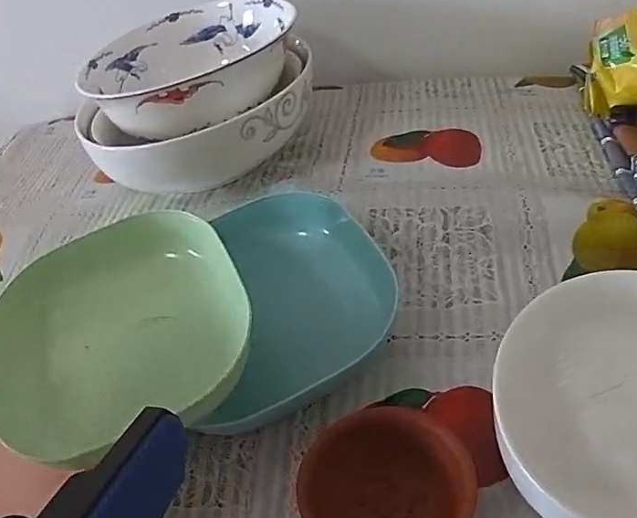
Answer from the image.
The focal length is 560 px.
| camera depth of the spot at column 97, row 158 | 38.4 cm |
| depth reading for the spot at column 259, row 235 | 34.9 cm |
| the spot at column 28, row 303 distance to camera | 29.2 cm |
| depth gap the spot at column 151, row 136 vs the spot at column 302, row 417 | 11.2 cm |
